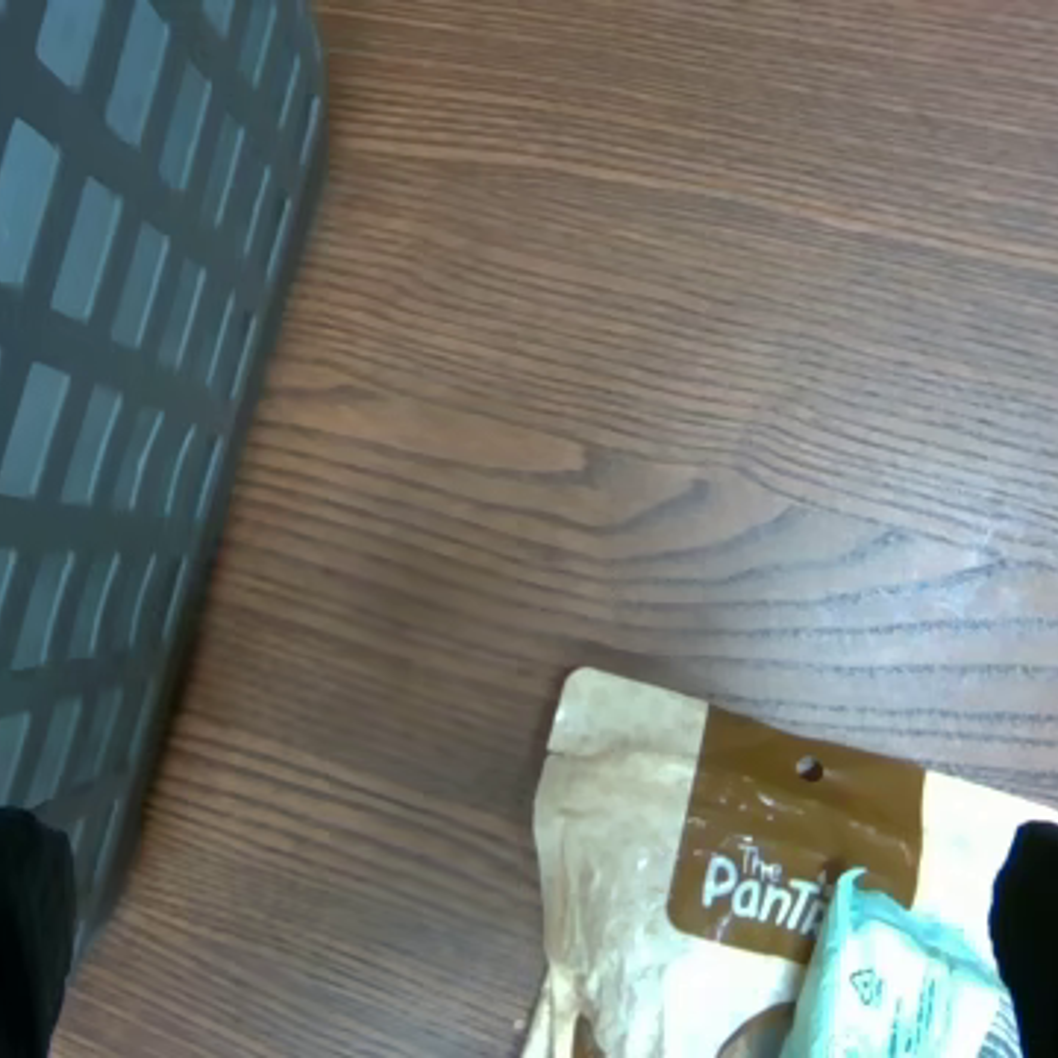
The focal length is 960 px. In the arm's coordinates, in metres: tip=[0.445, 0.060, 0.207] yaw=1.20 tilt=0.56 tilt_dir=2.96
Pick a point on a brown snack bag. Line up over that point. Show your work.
Brown snack bag: pixel (709, 812)
Where the gripper would land: (591, 704)
Error right in the picture: about 0.034 m
Error up in the picture: about -0.029 m
Picture right, in the arm's axes = (cos(yaw), sin(yaw)) = (cos(1.20), sin(1.20)) = (0.362, 0.932)
Picture up, in the arm's axes = (-sin(yaw), cos(yaw)) = (-0.932, 0.362)
Move = error right * picture right + error up * picture up = 0.034 * (0.362, 0.932) + (-0.029) * (-0.932, 0.362) = (0.039, 0.021) m
Target = tip + move = (0.445, 0.060) + (0.039, 0.021) = (0.484, 0.081) m
Length of the move = sqrt(0.039^2 + 0.021^2) = 0.044 m
Lined up before the move (within 0.02 m)? 0.044 >= 0.02, so no
